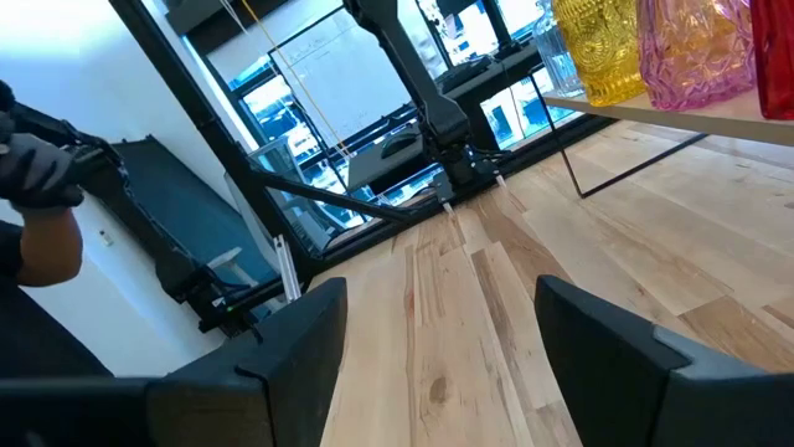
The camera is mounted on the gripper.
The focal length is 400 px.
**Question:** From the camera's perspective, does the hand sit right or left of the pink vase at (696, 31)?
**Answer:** left

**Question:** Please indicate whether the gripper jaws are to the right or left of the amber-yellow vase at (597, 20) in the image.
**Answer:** left

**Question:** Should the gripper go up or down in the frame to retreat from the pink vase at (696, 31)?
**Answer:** down

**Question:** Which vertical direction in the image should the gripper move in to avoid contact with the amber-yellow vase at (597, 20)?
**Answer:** down

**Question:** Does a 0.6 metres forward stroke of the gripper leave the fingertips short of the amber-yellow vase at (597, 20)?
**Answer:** No

